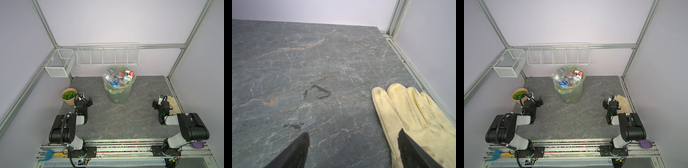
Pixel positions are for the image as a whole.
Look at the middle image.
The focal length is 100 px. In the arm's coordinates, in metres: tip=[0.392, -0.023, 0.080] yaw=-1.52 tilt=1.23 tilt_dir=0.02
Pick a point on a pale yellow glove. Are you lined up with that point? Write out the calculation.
Pale yellow glove: pixel (420, 118)
Where the gripper would land, going straight down: (347, 154)
Offset right in the image ≈ 0.125 m
Offset up in the image ≈ 0.050 m
Image right, in the arm's axes = (cos(yaw), sin(yaw)) = (cos(-1.52), sin(-1.52)) = (0.051, -0.999)
Image up, in the arm's axes = (-sin(yaw), cos(yaw)) = (0.999, 0.051)
Move = offset right · image right + offset up · image up = 0.125 · (0.051, -0.999) + 0.050 · (0.999, 0.051) = (0.056, -0.122) m
Goal = tip + move = (0.392, -0.023) + (0.056, -0.122) = (0.448, -0.145) m
Distance to move = √(0.056² + (-0.122)²) = 0.134 m
Lined up (within 0.02 m)? 0.134 ≥ 0.02, so no
